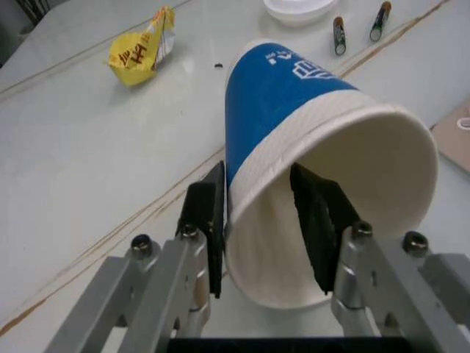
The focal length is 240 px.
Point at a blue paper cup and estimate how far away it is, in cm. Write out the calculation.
Pixel: (291, 113)
Edges: (227, 174), (436, 174)
Size in the image = 436 − 227 = 209 px
True size ≈ 9.0 cm
Depth = focal length × true size / size in the image = 240 × 9.0 / 209 = 10.3 cm
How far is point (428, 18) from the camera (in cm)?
23.3
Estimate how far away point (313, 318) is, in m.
0.13
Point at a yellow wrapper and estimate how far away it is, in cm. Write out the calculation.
Pixel: (136, 53)
Edges: (113, 71), (172, 31)
Size in the image = √((172 − 113)² + (71 − 31)²) = 71 px
True size ≈ 8.4 cm
Depth = focal length × true size / size in the image = 240 × 8.4 / 71 = 28.4 cm
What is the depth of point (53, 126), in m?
0.31
